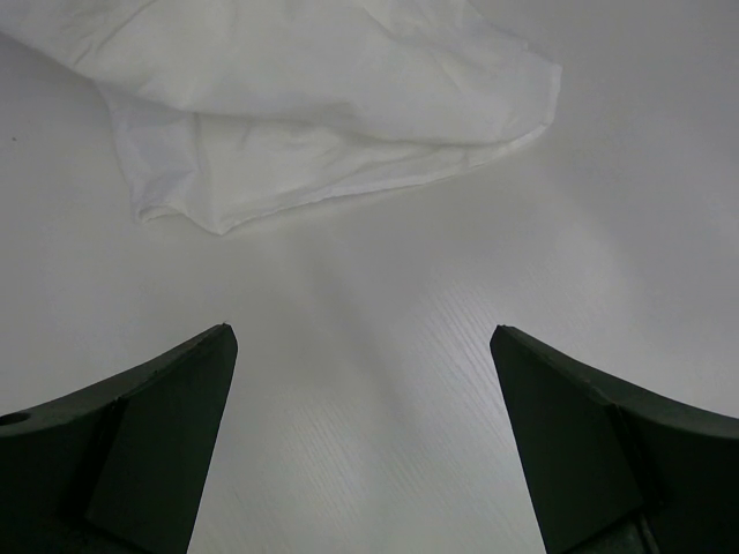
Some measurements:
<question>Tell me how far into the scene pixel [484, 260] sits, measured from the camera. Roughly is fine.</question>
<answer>349 mm.</answer>
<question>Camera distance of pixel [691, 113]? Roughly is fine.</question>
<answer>358 mm.</answer>
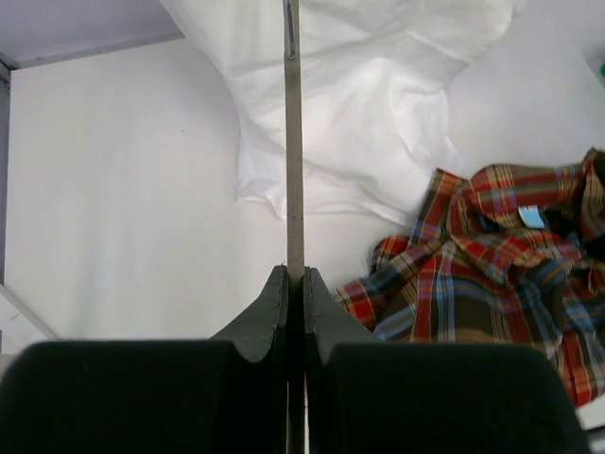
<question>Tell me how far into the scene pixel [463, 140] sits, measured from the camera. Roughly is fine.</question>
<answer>552 mm.</answer>
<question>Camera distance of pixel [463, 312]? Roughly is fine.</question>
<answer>396 mm.</answer>
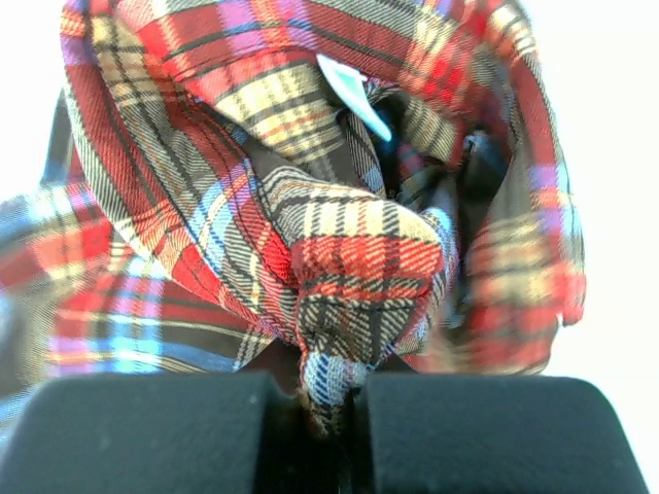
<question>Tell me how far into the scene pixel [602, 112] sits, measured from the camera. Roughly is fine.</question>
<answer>245 mm.</answer>
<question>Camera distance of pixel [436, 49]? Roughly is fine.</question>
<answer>137 mm.</answer>
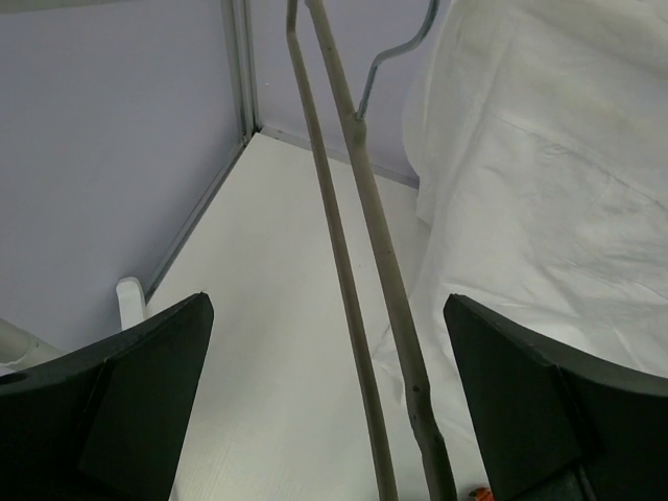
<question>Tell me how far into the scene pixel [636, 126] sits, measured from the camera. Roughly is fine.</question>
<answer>295 mm.</answer>
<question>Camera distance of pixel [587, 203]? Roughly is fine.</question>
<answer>353 mm.</answer>
